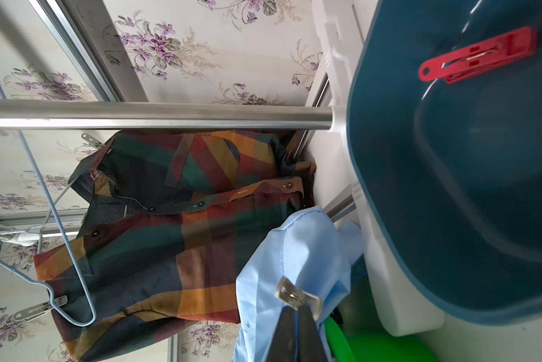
> How far sideways, vertically and forward or back is the dark teal bin seen at x=490, y=165 from the tool tip? Round it.
0.12 metres right, 0.03 metres up, 0.08 metres forward
> Quick sanity check: is the red clothespin seen at x=459, y=65 closer than 0.075 metres to the end effector tips? Reply YES or NO.
NO
